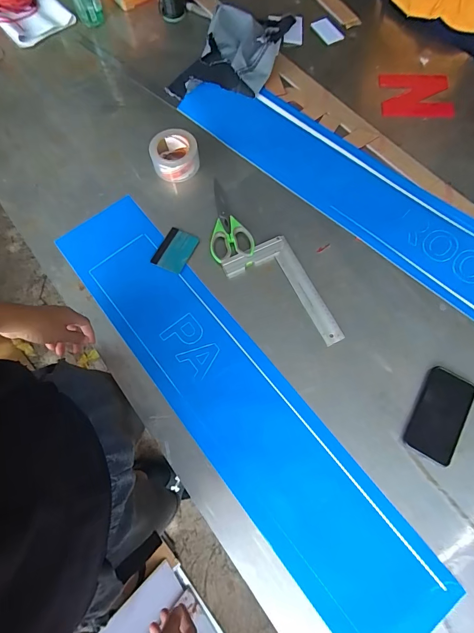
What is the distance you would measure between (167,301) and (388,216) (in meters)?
0.532

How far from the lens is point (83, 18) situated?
3.381 feet

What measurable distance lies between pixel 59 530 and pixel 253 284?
0.537 metres

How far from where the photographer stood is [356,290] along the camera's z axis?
2.397 ft

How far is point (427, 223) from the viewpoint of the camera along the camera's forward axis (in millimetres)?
773

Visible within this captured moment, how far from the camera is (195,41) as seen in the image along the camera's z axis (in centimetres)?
104.4

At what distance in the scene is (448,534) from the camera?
0.571 metres

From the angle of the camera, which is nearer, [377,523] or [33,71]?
[377,523]

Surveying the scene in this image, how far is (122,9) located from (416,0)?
845 mm

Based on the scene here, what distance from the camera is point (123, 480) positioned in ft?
1.677

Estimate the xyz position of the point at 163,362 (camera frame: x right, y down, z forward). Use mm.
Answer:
(-143, 89, 681)

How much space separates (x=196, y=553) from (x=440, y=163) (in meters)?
1.402

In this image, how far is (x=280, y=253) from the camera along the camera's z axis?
0.749m

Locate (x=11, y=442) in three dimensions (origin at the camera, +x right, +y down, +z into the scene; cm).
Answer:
(-18.6, 10.4, 29.0)

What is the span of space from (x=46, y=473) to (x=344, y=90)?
1.074 m

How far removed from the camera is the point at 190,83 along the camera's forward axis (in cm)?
90.0

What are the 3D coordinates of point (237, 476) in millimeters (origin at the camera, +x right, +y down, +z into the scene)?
(0, 281, 619)

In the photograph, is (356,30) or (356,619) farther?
(356,30)

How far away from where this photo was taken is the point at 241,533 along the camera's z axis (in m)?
0.585

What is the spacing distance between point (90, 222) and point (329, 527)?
2.518 feet

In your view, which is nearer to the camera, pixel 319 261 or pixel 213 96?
pixel 319 261

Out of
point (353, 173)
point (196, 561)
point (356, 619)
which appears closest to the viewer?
point (356, 619)

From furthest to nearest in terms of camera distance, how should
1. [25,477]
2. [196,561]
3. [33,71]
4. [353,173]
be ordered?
[196,561]
[33,71]
[353,173]
[25,477]
